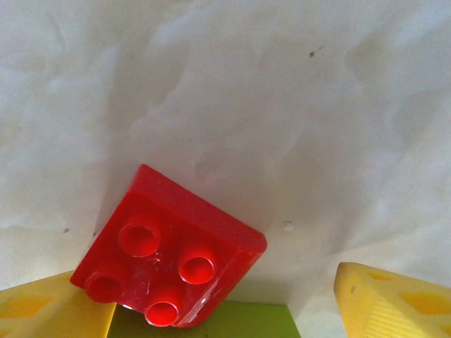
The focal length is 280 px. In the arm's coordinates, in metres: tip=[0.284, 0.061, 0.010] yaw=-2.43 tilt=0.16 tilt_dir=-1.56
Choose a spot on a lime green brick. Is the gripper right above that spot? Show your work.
Lime green brick: at (235, 320)
Where the gripper would land: (227, 276)
Gap right in the image: about 0.003 m
Gap up in the image: about -0.015 m
Image right, in the arm's axes = (cos(yaw), sin(yaw)) = (cos(-2.43), sin(-2.43)) = (-0.757, -0.653)
Image up, in the arm's axes = (-sin(yaw), cos(yaw)) = (0.653, -0.757)
Move = gap right * image right + gap up * image up = 0.003 * (-0.757, -0.653) + (-0.015) * (0.653, -0.757) = (-0.012, 0.009) m
Goal = tip + move = (0.284, 0.061) + (-0.012, 0.009) = (0.272, 0.070) m
Length of the move = sqrt((-0.012)^2 + 0.009^2) = 0.015 m
Lined up (within 0.02 m)? 0.015 < 0.02, so yes
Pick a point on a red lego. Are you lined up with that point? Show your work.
Red lego: at (170, 253)
Where the gripper would land: (227, 276)
Gap right in the image: about -0.016 m
Gap up in the image: about 0.019 m
Image right, in the arm's axes = (cos(yaw), sin(yaw)) = (cos(-2.43), sin(-2.43)) = (-0.757, -0.653)
Image up, in the arm's axes = (-sin(yaw), cos(yaw)) = (0.653, -0.757)
Move = gap right * image right + gap up * image up = -0.016 * (-0.757, -0.653) + 0.019 * (0.653, -0.757) = (0.025, -0.004) m
Goal = tip + move = (0.284, 0.061) + (0.025, -0.004) = (0.309, 0.057) m
Length of the move = sqrt(0.025^2 + (-0.004)^2) = 0.025 m
Lined up (within 0.02 m)? 0.025 >= 0.02, so no
